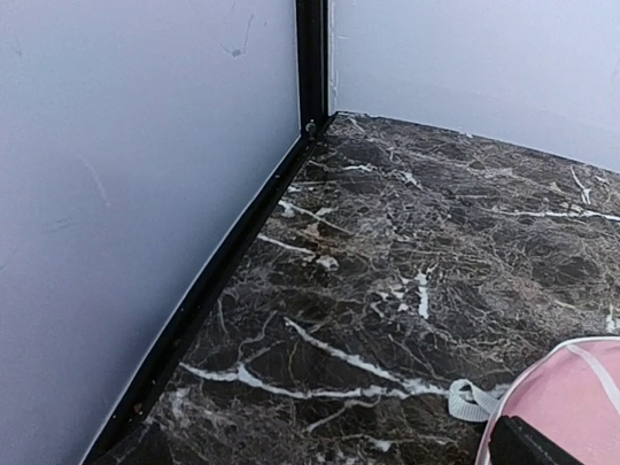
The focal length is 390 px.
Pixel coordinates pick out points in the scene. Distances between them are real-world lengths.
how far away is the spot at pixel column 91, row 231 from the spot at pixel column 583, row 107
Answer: roughly 496 mm
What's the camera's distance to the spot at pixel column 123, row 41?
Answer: roughly 190 mm
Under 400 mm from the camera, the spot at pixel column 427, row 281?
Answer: yes
